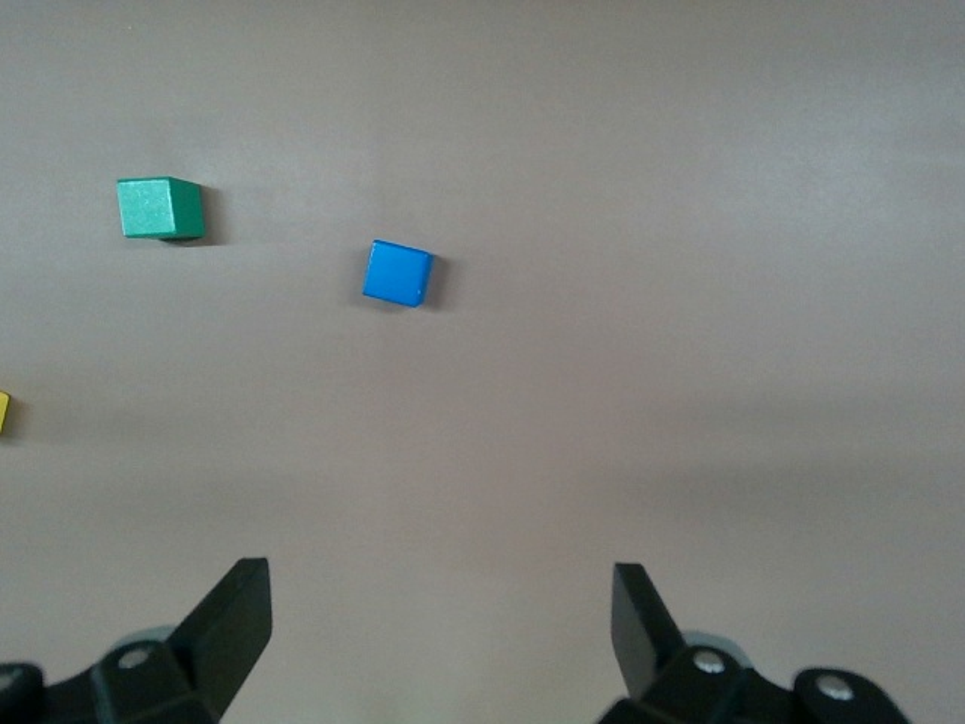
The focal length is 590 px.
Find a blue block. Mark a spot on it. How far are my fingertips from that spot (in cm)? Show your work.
Where the fingertips would meet: pixel (447, 576), depth ≈ 16.4 cm
Blue block: pixel (397, 278), depth ≈ 51.0 cm
Ahead = object depth - fingertip depth = 51.0 - 16.4 = 34.6 cm
Right of the fingertips ≈ -6.7 cm
Down from the fingertips ≈ -13.5 cm
Total distance = sqrt(ahead^2 + right^2 + down^2) = sqrt(34.6^2 + (-6.7)^2 + (-13.5)^2) = 37.7 cm
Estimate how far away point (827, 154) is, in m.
0.52
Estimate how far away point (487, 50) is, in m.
0.52
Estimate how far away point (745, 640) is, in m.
0.60
